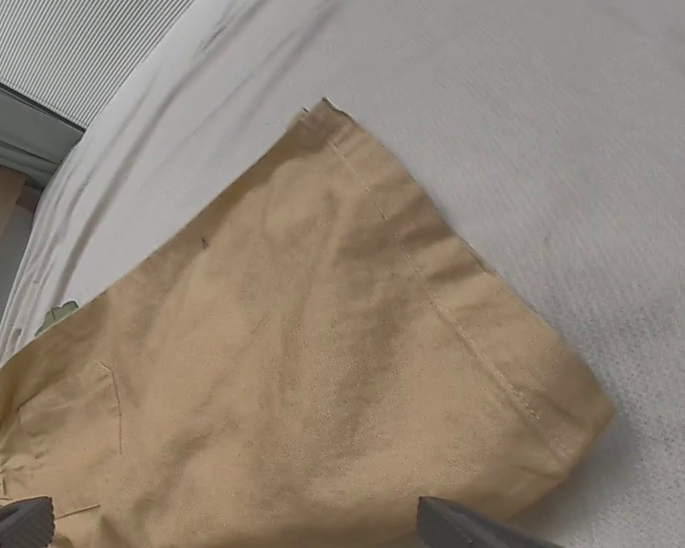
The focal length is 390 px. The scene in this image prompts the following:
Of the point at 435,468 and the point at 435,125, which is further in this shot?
the point at 435,125

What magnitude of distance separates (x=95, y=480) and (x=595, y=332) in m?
0.311

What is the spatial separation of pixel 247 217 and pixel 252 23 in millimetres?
315

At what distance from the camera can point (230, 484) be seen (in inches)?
6.12

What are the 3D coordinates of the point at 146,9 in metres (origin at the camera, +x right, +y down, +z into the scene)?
(-0.486, -0.741, 0.872)

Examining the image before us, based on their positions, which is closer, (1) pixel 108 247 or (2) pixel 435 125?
(2) pixel 435 125

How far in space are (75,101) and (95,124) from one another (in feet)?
0.782

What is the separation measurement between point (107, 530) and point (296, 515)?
0.147 meters

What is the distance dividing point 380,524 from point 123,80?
1290 millimetres

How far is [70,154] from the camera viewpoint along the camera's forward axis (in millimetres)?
1016

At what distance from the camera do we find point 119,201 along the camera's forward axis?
474 mm

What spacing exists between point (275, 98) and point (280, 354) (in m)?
0.232

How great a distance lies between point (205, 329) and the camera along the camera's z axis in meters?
0.230

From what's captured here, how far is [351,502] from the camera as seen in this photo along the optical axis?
5.16 inches

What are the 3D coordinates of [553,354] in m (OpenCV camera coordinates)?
(0.067, 0.024, 0.120)

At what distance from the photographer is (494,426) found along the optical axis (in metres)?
0.119

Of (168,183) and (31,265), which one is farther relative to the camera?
(31,265)

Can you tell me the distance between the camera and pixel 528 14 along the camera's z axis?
0.641 feet

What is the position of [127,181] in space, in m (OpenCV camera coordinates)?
(-0.289, -0.134, 0.480)

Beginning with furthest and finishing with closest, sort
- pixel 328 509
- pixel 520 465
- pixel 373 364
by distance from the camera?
pixel 373 364
pixel 328 509
pixel 520 465

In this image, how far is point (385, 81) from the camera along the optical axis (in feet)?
0.796

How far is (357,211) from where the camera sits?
200 mm

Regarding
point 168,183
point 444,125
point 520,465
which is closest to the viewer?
point 520,465
